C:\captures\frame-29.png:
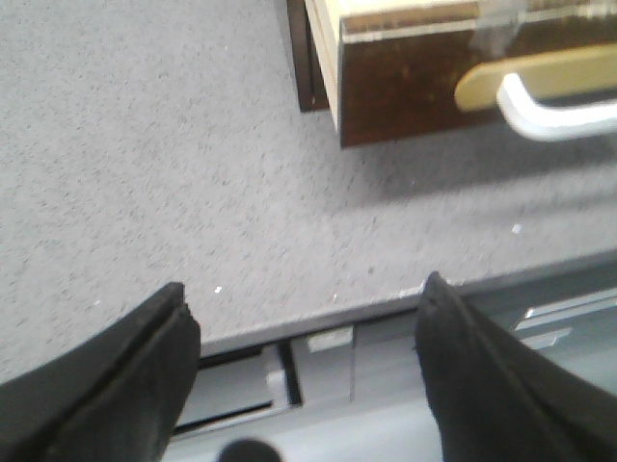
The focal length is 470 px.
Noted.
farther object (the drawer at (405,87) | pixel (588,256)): Pixel (588,256).
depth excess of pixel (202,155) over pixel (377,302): 68 mm.
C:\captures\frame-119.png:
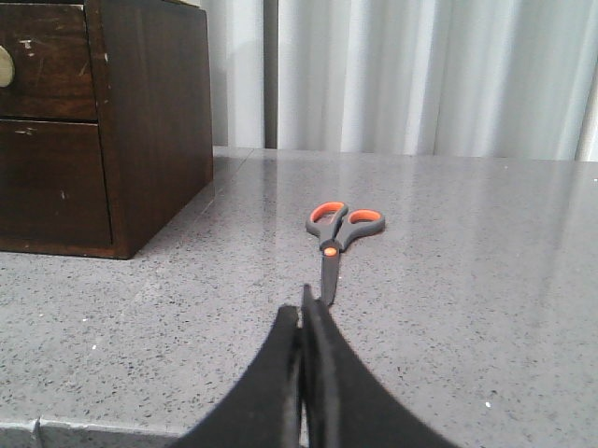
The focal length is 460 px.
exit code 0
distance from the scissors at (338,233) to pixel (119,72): 231 mm.
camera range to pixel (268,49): 756 mm.
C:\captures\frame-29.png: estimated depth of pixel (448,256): 345 mm.
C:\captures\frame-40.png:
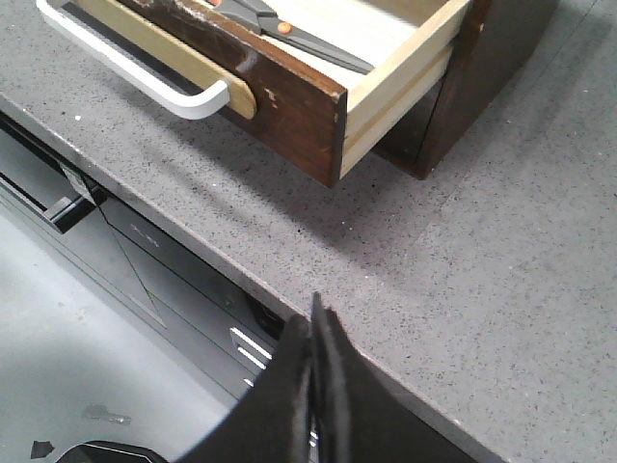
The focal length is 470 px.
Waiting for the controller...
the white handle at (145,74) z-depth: 286 mm.
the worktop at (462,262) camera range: 399 mm.
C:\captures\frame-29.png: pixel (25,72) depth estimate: 470 mm.
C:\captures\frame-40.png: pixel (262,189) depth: 433 mm.
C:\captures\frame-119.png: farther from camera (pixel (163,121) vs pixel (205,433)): Pixel (163,121).
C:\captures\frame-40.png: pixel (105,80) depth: 504 mm.
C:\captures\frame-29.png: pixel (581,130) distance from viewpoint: 212 mm.
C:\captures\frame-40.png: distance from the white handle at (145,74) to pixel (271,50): 88 mm.
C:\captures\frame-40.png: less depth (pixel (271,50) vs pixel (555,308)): Pixel (271,50).
